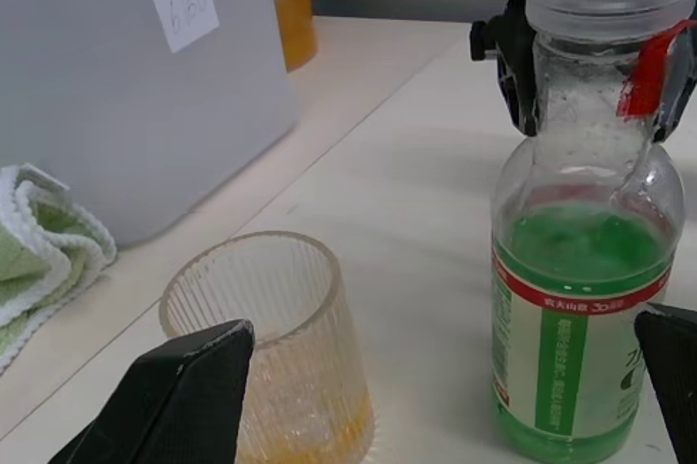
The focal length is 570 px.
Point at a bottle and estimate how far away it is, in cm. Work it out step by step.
Location: (589, 194)
Opposite edges: (495, 192), (682, 205)
Span in pixels = √((682 − 495)² + (205 − 192)²) = 187 px
Real span ≈ 6.0 cm
Distance = focal length × real span / span in pixels = 570 × 6.0 / 187 = 18.3 cm
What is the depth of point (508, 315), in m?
0.204
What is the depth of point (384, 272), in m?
0.345
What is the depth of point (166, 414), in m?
0.066
